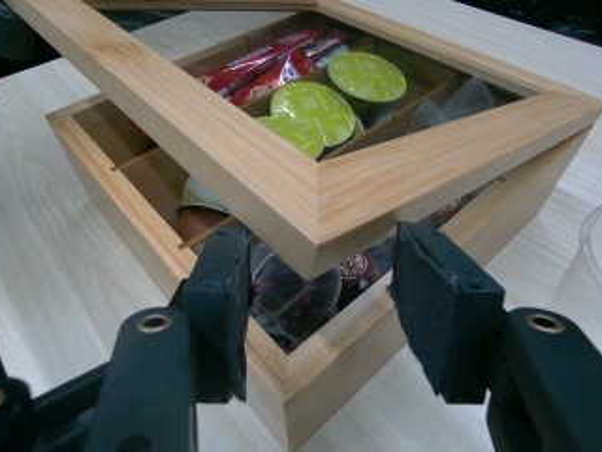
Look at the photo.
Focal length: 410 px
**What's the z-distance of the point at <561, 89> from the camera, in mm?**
I'd say 239mm.

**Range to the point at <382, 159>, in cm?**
About 13.5cm.

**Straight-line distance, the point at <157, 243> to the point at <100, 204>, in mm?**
Roughly 108mm in a straight line.

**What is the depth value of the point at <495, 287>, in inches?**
Somewhere near 2.8in.

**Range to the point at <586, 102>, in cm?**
The point at <586, 102> sits about 22.7cm away.

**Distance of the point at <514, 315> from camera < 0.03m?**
no

